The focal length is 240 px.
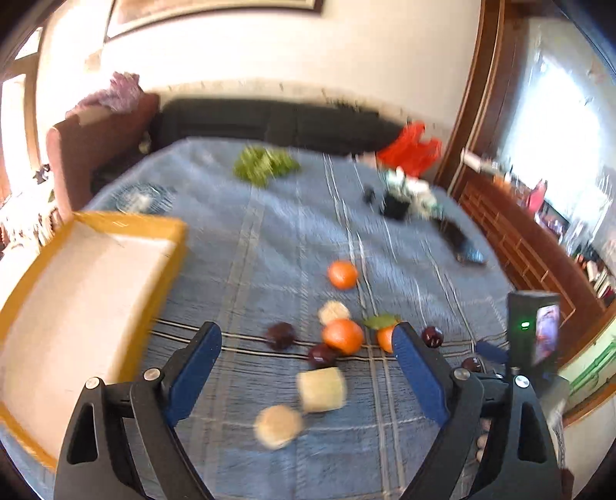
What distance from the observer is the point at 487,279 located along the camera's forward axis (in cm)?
34.0

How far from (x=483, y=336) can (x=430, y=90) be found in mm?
1836

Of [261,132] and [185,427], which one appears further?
[261,132]

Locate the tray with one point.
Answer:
(77, 292)

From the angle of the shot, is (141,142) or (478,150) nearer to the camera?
(478,150)

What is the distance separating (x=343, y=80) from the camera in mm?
1280

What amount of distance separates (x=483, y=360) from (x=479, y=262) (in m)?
0.23

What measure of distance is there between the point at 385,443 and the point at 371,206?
425 mm

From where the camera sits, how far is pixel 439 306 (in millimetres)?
277

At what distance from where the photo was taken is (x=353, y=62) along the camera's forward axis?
1.19 meters

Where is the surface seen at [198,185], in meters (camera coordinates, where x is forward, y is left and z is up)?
(0.417, 0.214, 0.146)

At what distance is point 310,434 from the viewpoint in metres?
0.15

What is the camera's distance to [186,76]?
118.8 centimetres

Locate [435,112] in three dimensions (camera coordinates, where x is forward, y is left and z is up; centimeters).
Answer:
(136.6, -99.2, 113.3)

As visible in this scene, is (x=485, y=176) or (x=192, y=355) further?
(x=485, y=176)

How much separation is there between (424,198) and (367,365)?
1.260ft

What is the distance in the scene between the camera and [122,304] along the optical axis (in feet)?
0.66

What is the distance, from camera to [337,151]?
54.10 inches
